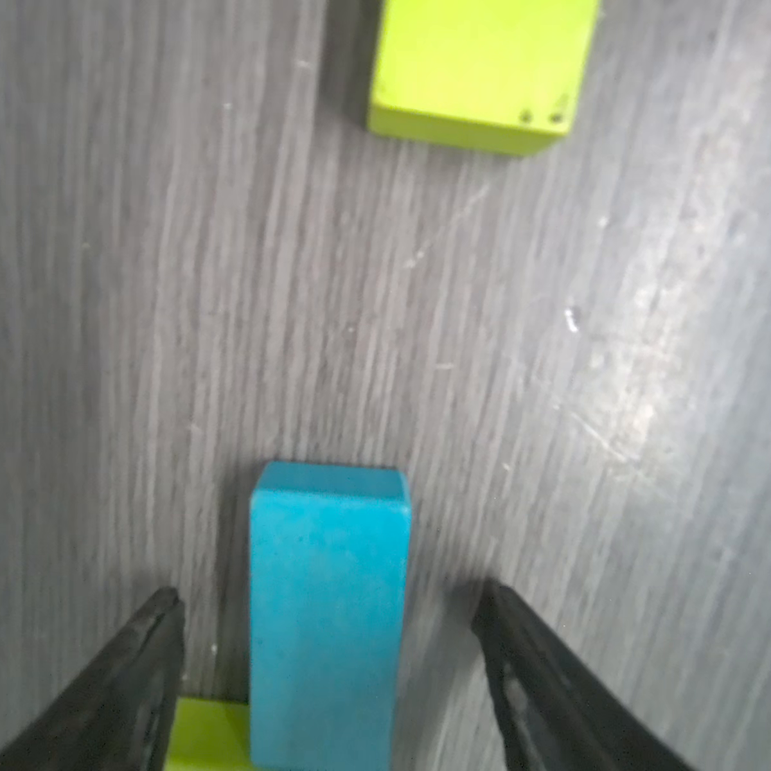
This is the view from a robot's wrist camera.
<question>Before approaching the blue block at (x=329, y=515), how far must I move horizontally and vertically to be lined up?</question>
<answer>0.001 m to the right, 0.033 m up</answer>
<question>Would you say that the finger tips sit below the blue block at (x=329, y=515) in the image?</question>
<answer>yes</answer>
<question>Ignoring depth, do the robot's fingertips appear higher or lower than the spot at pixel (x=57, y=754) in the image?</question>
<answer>higher</answer>
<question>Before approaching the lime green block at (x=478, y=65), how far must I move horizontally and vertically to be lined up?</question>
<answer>0.021 m to the right, 0.097 m up</answer>
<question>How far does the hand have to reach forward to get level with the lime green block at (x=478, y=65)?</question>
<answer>~0.009 m</answer>
